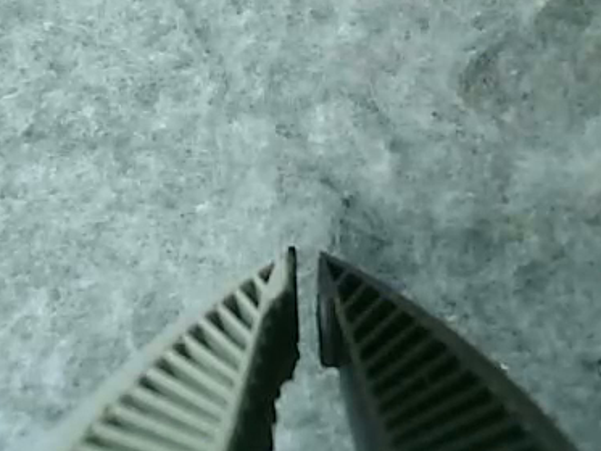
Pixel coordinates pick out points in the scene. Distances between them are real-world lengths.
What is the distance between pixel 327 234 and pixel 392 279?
0.016 m

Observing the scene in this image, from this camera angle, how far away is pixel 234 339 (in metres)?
0.112

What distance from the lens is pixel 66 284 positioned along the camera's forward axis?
0.152m

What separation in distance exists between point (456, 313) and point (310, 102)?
5.2 centimetres

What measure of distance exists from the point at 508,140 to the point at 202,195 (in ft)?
0.208

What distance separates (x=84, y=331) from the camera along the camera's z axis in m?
0.150

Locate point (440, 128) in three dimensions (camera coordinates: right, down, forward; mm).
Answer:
(29, -20, 146)

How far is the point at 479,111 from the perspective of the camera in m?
0.145

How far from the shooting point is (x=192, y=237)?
0.150 meters

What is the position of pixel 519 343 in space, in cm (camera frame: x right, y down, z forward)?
(4.2, 2.3, 13.8)

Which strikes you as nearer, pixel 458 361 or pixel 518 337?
pixel 458 361

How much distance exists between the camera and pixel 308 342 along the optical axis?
0.469 ft

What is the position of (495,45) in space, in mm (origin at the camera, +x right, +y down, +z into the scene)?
(41, -37, 147)

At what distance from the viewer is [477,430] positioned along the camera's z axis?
0.088 metres

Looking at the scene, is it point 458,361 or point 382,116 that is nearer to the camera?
point 458,361

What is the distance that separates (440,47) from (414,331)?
0.223 feet

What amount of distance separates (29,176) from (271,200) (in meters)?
0.050

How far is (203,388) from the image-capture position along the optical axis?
3.95 inches

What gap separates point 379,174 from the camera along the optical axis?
0.146 meters

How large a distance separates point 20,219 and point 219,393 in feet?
0.251

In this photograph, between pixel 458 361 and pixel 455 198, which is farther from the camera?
pixel 455 198
